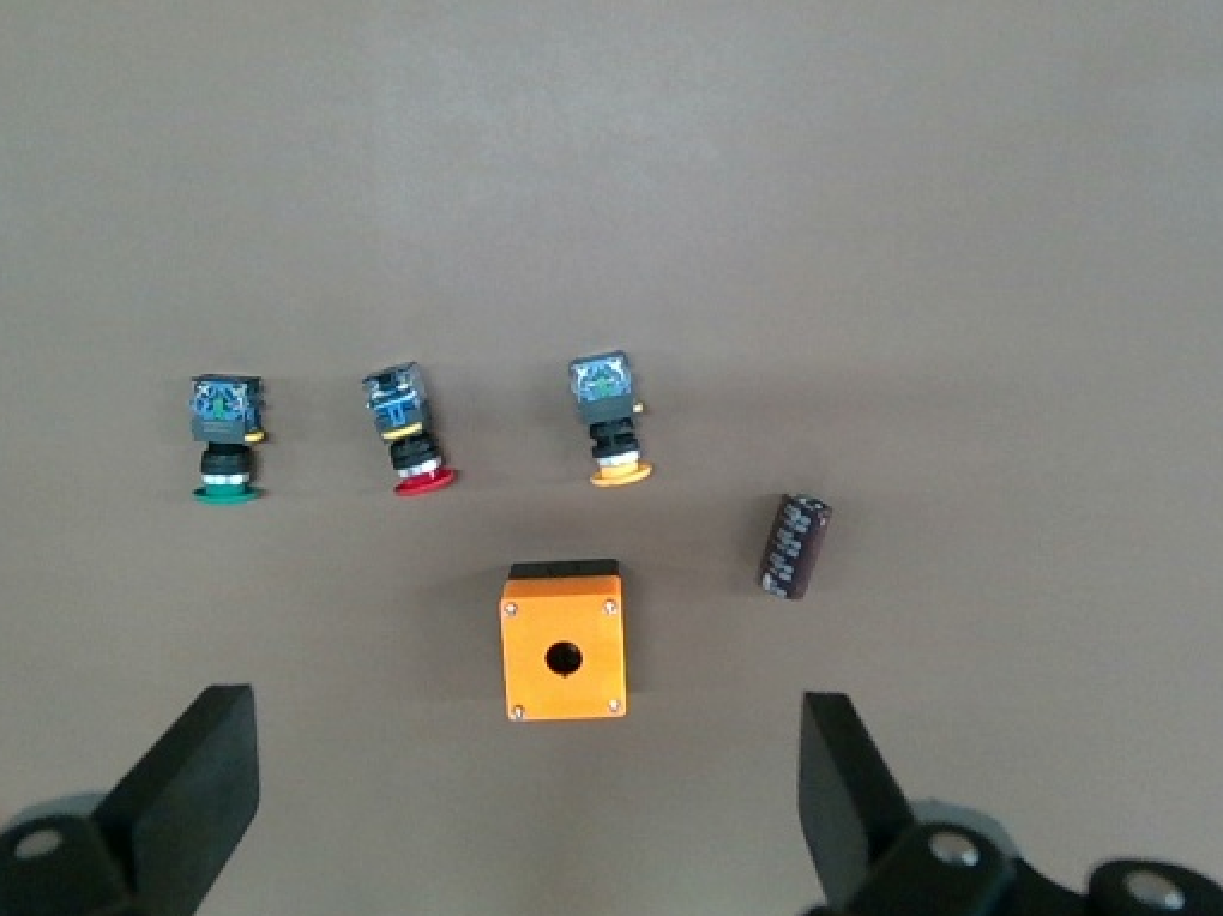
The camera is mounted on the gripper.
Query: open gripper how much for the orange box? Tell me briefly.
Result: 2.8 in, roughly.
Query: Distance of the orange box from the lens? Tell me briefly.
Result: Approximately 21.5 in.
